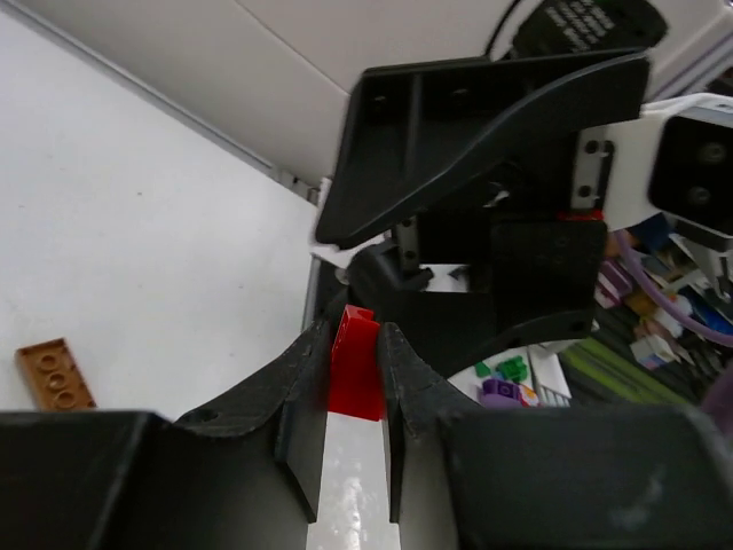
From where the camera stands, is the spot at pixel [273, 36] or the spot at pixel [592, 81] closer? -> The spot at pixel [592, 81].
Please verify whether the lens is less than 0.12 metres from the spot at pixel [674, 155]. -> No.
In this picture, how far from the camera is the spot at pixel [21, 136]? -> About 0.437 metres.
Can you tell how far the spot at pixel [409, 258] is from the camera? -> About 0.238 metres.
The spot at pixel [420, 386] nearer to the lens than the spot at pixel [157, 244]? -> Yes.
